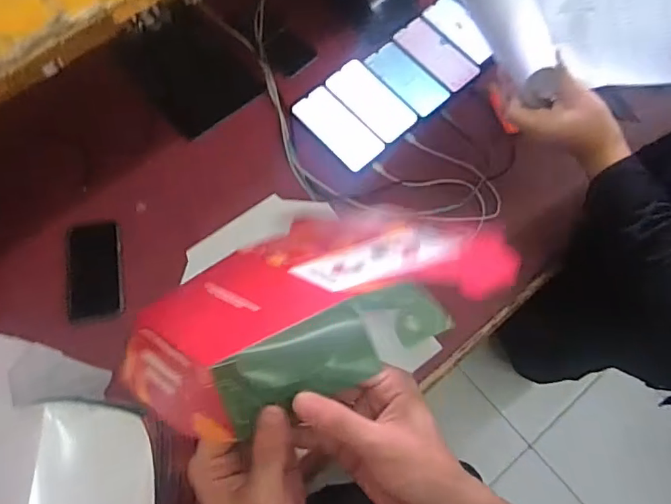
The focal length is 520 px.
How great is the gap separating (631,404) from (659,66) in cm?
116.3

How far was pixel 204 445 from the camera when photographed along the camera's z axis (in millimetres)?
342

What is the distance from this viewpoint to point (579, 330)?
3.001ft

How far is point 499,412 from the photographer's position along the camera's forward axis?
1.486 metres

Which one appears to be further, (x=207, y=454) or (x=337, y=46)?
(x=337, y=46)

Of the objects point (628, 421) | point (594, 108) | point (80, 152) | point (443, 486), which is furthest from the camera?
point (628, 421)

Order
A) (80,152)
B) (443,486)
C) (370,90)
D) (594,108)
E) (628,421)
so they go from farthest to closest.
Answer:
1. (628,421)
2. (370,90)
3. (80,152)
4. (594,108)
5. (443,486)

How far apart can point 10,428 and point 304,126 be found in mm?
612

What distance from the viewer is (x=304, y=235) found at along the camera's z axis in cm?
51.5

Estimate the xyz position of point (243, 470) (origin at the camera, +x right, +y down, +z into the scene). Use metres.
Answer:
(-0.061, 0.146, 0.345)

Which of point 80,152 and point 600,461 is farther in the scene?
point 600,461

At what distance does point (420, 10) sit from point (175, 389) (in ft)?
2.838

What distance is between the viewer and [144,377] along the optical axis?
0.411 m

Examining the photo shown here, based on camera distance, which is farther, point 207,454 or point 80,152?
point 80,152

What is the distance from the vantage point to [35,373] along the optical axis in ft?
1.572

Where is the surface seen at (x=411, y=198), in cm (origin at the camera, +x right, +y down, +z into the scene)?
(12.4, -8.7, 86.0)

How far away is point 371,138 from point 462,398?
904 millimetres

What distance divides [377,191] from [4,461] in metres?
0.614

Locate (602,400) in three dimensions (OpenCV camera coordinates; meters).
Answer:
(0.767, 0.426, 1.506)

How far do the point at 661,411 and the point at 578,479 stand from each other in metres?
0.304

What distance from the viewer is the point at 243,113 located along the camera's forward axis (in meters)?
0.889

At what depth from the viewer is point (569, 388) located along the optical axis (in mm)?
1523

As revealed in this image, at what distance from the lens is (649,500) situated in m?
1.457
